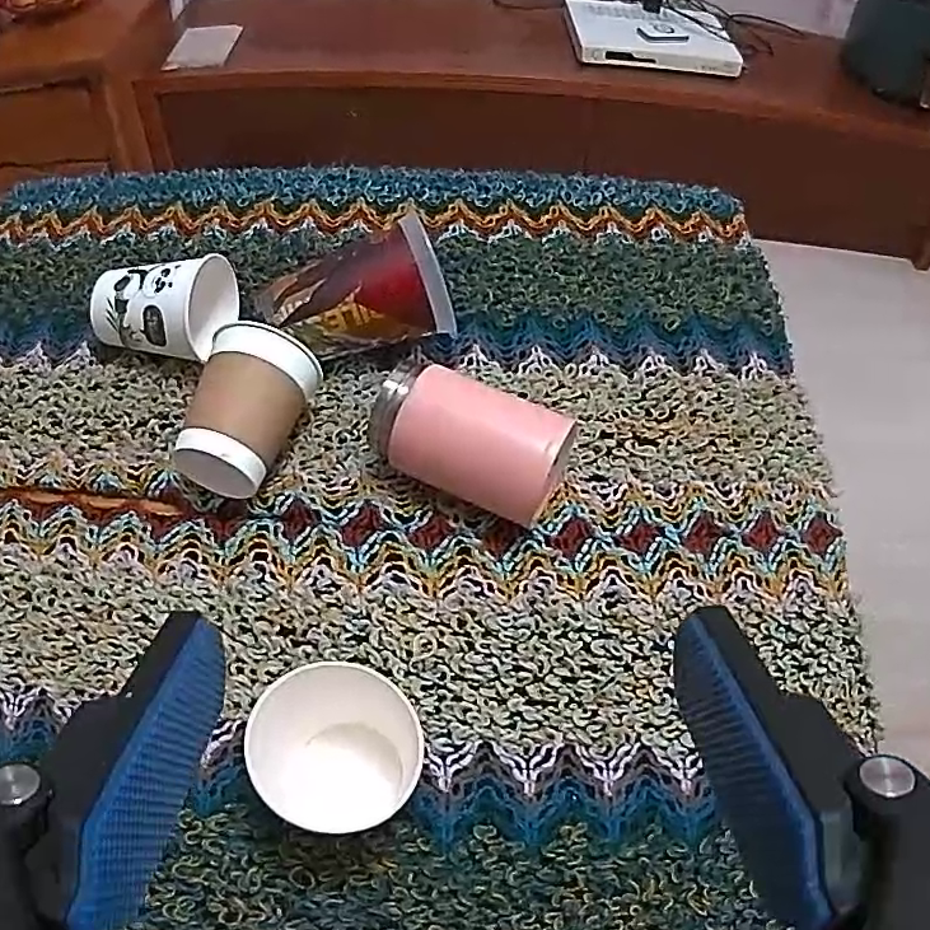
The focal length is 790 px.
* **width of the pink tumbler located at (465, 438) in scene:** 6.1 cm.
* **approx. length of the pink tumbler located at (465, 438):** 10.9 cm.
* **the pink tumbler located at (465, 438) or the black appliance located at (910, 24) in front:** The pink tumbler.
